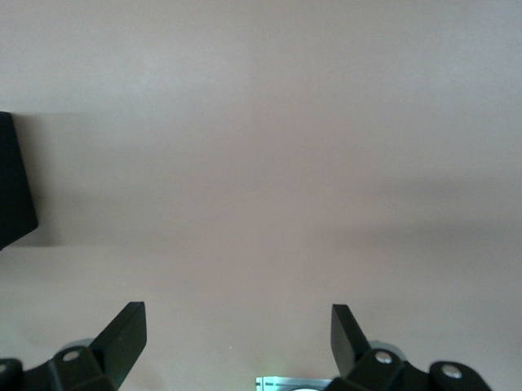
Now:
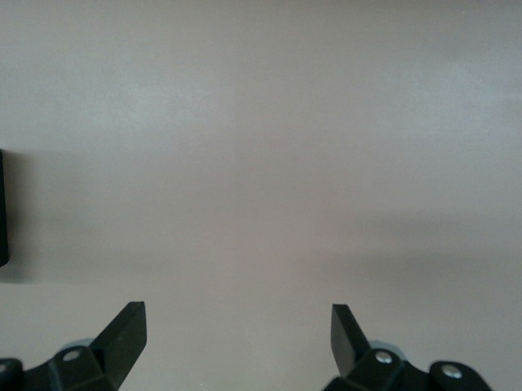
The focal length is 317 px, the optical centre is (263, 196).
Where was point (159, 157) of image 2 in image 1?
[171, 122]
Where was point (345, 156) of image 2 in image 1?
[365, 116]
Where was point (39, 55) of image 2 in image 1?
[44, 19]
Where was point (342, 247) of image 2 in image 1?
[361, 211]
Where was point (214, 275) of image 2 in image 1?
[231, 241]
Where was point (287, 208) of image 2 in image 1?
[304, 173]
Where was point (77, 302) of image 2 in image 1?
[101, 267]
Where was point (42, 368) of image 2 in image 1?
on the gripper
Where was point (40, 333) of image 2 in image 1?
[70, 296]
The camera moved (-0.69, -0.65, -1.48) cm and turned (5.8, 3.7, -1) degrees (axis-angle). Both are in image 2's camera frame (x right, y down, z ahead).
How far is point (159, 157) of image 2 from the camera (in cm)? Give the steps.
Same point in image 1: (171, 122)
Lens distortion: small
Corrected for the turn = (171, 122) rotated by (-5.8, -3.7, 1) degrees = (151, 152)
Shift in x = 151 - 159 = -8 px, too small to triangulate
Estimated depth: about 55.2 cm
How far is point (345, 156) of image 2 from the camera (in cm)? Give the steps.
Same point in image 1: (365, 116)
Lens distortion: small
Corrected for the turn = (365, 116) rotated by (-5.8, -3.7, 1) degrees = (342, 152)
Shift in y = 152 - 156 = -4 px, too small to triangulate
Estimated depth: about 53.9 cm
